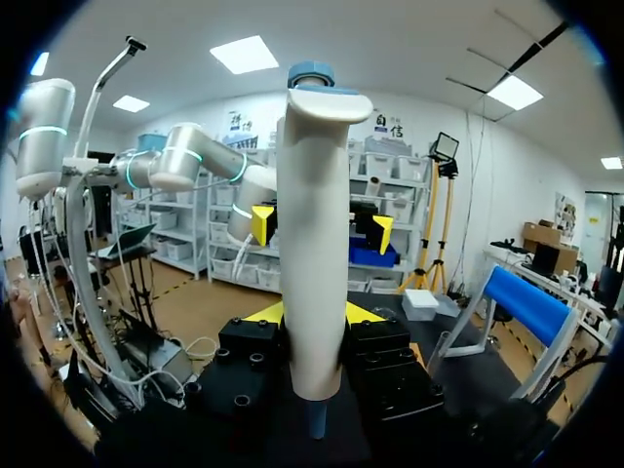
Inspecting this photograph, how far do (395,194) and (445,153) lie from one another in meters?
0.636

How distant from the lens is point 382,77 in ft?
6.034

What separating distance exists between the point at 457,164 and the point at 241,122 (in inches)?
118.17

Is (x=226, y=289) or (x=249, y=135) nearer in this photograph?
(x=226, y=289)

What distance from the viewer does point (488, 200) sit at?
6.801 ft

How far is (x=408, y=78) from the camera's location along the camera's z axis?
1719 millimetres

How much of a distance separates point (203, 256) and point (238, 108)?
7.189 feet

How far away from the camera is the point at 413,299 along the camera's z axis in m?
0.619

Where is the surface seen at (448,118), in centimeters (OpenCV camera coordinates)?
(177.5, -147.2, 203.8)

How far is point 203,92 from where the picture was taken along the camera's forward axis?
88.68 inches

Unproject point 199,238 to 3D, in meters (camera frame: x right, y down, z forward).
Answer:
(-1.544, 0.130, 2.408)

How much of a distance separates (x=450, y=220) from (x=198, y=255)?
129.75 inches

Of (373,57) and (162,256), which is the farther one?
(162,256)

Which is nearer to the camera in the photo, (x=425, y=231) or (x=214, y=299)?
(x=425, y=231)

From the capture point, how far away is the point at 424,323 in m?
0.570

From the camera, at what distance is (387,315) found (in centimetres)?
51.7

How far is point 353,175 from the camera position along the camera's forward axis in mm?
1891
